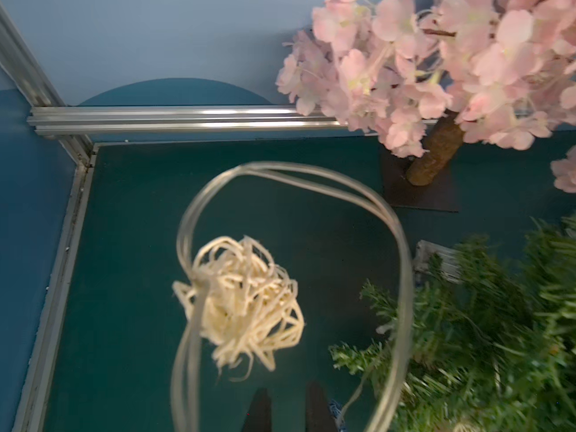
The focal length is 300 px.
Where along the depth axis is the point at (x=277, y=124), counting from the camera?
53.2 cm.
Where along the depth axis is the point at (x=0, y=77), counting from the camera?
41.4 cm.
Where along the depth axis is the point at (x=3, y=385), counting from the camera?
38.8 cm.
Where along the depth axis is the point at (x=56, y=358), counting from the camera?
39.5 cm.
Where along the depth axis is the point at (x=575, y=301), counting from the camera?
18.5 cm.
